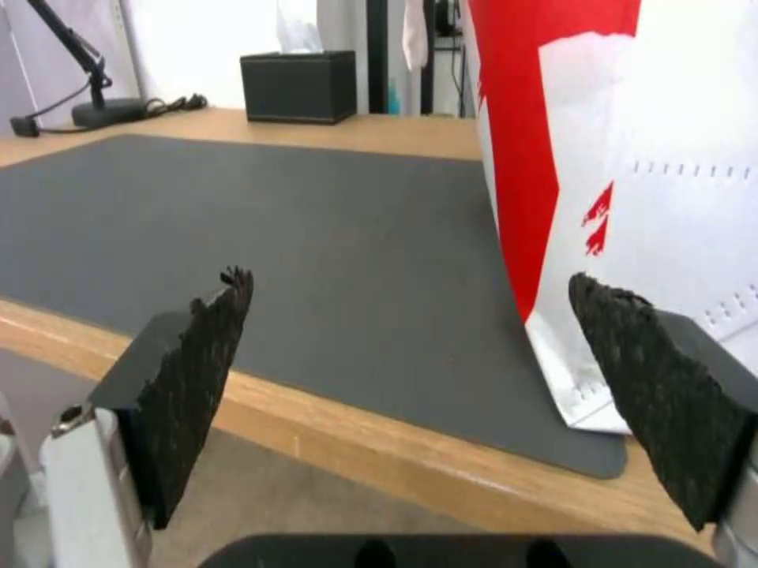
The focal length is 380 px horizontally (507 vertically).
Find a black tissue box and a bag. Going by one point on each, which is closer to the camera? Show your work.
Black tissue box: pixel (290, 87), depth ≈ 74.6 cm
Bag: pixel (617, 117), depth ≈ 15.3 cm
Depths: 15.3 < 74.6
Closer: bag
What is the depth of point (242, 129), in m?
0.739
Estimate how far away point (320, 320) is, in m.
0.276
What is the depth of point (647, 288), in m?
0.169
